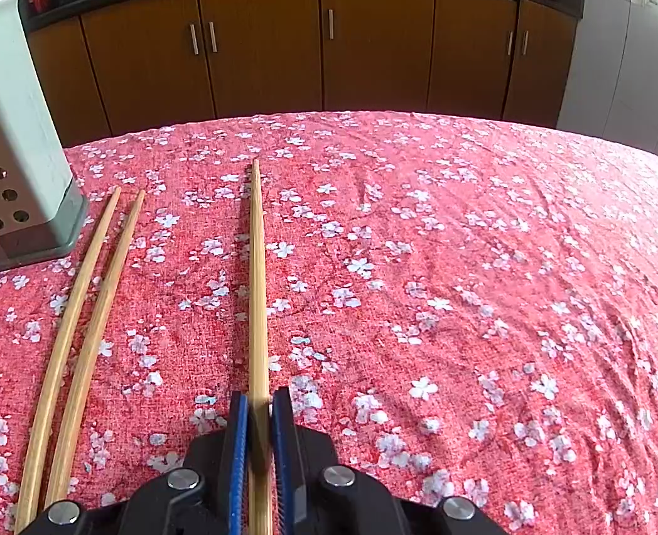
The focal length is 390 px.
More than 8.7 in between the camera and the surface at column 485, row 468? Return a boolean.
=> False
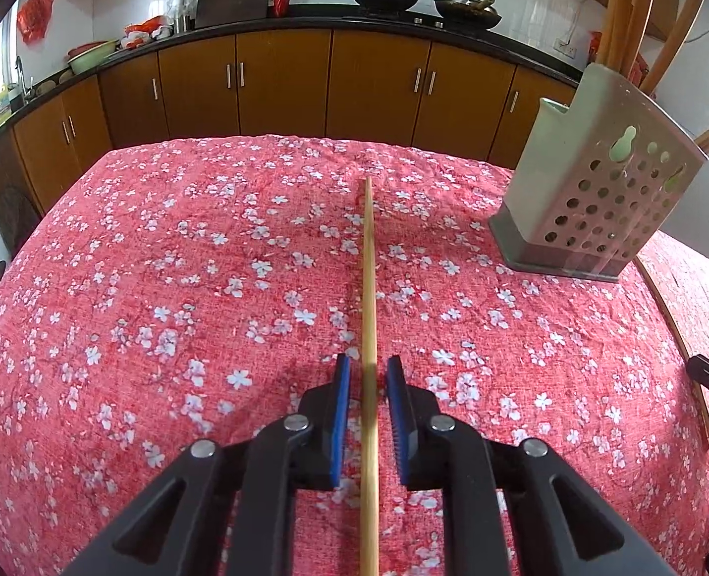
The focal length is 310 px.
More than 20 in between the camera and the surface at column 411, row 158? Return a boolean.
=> False
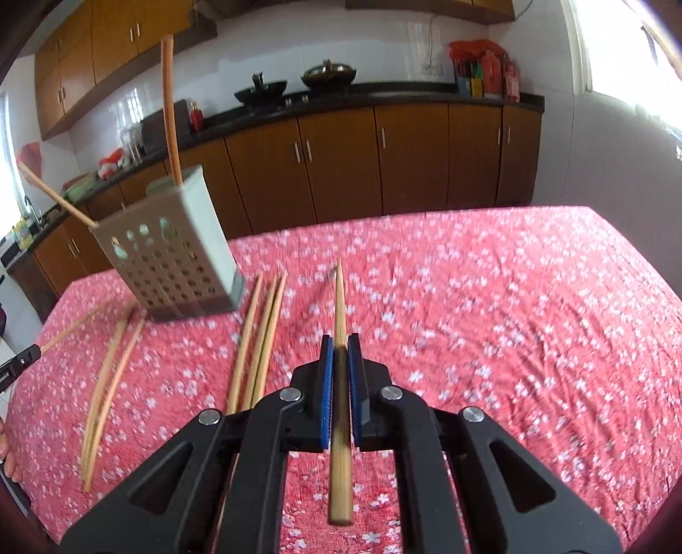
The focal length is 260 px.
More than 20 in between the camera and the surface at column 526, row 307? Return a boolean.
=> False
